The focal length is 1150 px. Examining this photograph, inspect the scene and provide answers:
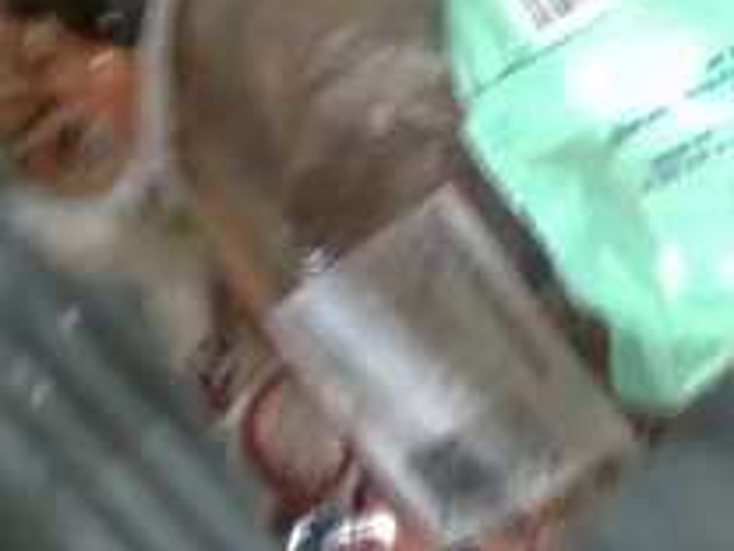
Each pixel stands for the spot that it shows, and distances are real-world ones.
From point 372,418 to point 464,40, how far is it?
6.3 cm

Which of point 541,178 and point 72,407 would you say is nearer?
point 541,178

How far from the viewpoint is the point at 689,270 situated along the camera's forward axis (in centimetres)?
15.2

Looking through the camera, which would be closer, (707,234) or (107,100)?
(707,234)

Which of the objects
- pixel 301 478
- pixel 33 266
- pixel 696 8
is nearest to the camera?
pixel 696 8

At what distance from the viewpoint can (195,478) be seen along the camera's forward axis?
0.24 meters

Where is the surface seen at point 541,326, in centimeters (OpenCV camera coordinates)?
(2.6, 0.8, 16.9)

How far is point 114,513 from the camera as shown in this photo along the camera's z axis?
0.24 metres

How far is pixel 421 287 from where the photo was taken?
0.570 feet

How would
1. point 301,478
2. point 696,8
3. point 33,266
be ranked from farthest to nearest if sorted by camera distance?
point 33,266
point 301,478
point 696,8

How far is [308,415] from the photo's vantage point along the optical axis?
19.3cm

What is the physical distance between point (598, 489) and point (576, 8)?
77 millimetres

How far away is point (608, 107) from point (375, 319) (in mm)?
51

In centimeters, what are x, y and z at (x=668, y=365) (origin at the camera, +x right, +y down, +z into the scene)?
(4.3, 1.3, 15.9)

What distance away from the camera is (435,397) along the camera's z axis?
0.18 metres

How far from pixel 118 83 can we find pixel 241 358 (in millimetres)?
49

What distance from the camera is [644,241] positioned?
0.502 feet

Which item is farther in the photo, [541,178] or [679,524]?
[679,524]

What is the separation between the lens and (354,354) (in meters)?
0.18

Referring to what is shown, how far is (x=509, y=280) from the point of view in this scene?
6.62 inches

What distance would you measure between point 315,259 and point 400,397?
2.5 cm

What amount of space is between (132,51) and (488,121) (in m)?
0.06

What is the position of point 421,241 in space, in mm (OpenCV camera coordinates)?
(9, -5, 172)
